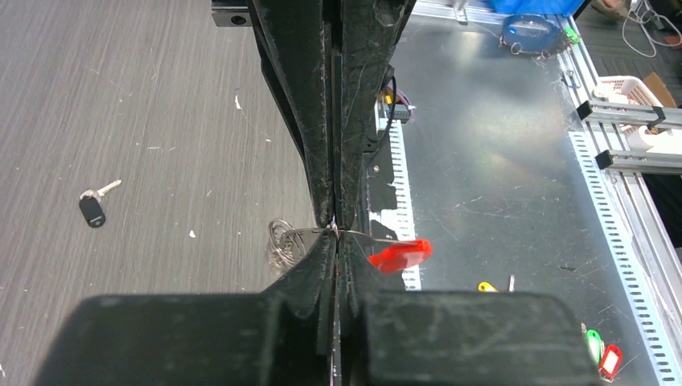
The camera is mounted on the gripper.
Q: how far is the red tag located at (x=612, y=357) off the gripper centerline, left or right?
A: right 2.7 cm
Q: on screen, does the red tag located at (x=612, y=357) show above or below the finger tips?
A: below
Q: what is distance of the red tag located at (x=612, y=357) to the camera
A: 3.1 cm
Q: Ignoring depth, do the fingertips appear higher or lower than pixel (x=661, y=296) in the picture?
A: higher
